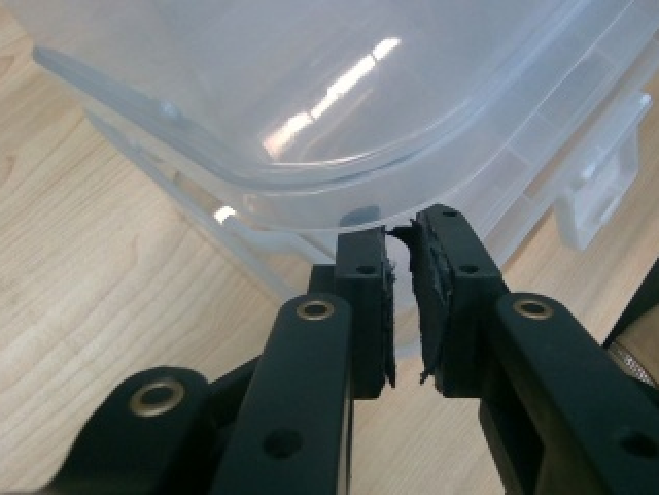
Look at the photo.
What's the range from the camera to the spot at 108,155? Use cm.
About 29.7 centimetres
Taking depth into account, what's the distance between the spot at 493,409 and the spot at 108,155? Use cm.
About 29.3 centimetres
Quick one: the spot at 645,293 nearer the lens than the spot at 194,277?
No
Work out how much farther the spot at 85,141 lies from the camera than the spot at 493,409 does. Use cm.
About 22.5 centimetres
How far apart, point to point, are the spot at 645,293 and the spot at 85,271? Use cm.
About 39.4 centimetres
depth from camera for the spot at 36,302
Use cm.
About 26.8 centimetres
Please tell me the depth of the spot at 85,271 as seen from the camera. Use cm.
About 27.4 centimetres
